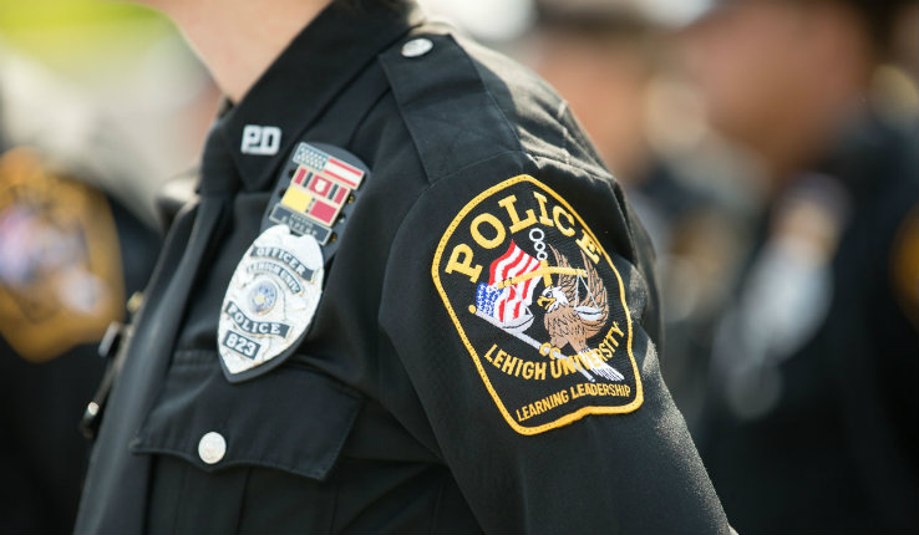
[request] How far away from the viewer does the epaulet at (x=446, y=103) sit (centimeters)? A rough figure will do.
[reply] about 79 cm
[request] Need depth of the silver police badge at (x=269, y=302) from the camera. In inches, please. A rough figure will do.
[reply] about 31 in
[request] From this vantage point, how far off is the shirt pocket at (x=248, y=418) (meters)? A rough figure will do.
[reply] about 0.78 m
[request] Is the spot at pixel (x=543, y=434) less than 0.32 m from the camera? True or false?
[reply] false
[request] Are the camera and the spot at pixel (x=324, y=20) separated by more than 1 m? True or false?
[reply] false
